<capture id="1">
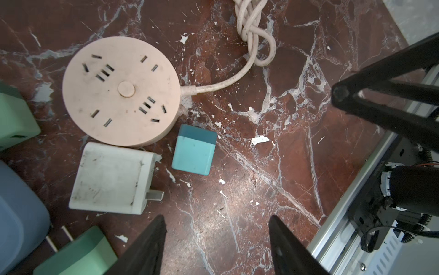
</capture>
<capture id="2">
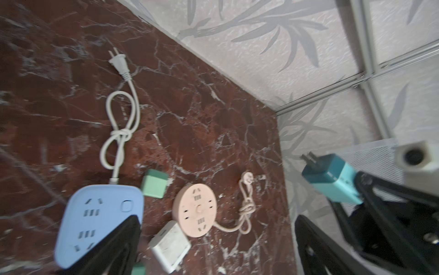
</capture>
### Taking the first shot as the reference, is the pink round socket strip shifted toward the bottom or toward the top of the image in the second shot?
toward the bottom

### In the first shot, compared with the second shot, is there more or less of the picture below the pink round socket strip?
more

